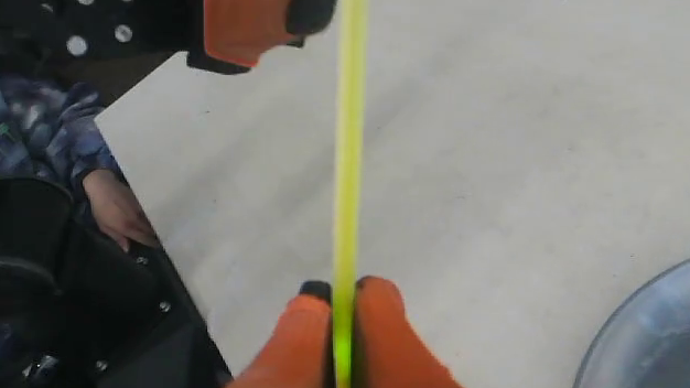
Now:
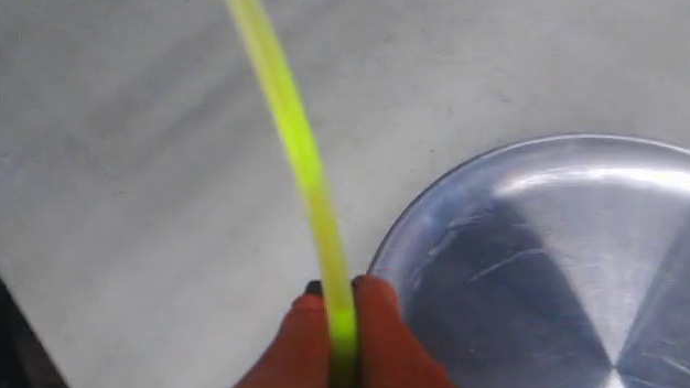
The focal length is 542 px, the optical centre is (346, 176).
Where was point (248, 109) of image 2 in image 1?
[437, 219]
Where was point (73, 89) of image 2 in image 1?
[285, 207]
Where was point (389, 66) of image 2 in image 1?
[575, 174]
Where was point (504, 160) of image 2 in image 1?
out of view
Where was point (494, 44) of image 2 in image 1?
[688, 148]
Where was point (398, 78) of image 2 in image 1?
[586, 185]
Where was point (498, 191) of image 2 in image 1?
out of view
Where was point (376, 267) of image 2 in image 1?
[585, 376]
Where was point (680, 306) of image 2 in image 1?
out of view
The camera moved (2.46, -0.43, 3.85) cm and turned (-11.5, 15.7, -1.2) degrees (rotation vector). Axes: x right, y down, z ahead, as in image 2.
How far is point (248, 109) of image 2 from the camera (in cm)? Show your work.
Match in image 1: (437, 219)
Lens distortion: small
Corrected for the turn = (437, 219) rotated by (11.5, -15.7, 1.2) degrees = (287, 110)
Shift in x = 287 - 248 = 39 px
Pixels from centre = 287 - 346 = -59 px
Depth = (focal length * move right - pixels from centre * move ahead) / shift = (542 * 2.46 - (-59) * 3.85) / 39 = (1333.32 - (-227.15)) / 39 = 1560.47 / 39 = 40.0 cm
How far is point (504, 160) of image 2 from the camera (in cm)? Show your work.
Match in image 1: out of view, so can't triangulate
Estimated depth ≈ 32.8 cm
